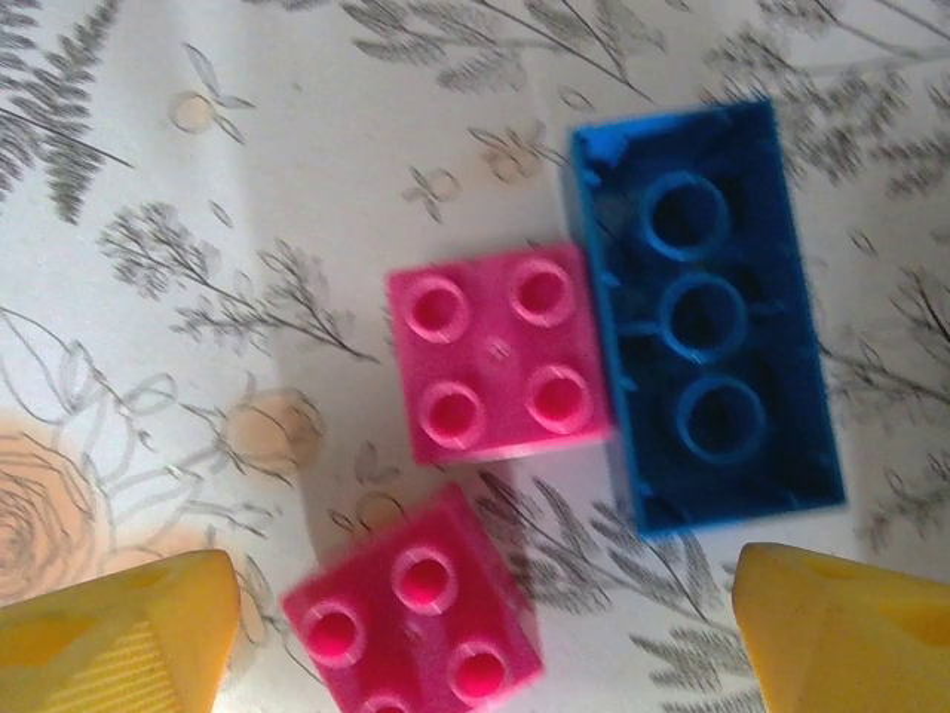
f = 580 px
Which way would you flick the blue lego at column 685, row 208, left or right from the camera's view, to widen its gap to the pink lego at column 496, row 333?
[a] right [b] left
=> [a]
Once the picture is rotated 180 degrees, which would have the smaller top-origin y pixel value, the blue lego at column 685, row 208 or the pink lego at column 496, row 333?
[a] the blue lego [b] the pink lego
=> [b]
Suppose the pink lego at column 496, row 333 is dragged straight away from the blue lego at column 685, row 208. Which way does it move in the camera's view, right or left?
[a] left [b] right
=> [a]
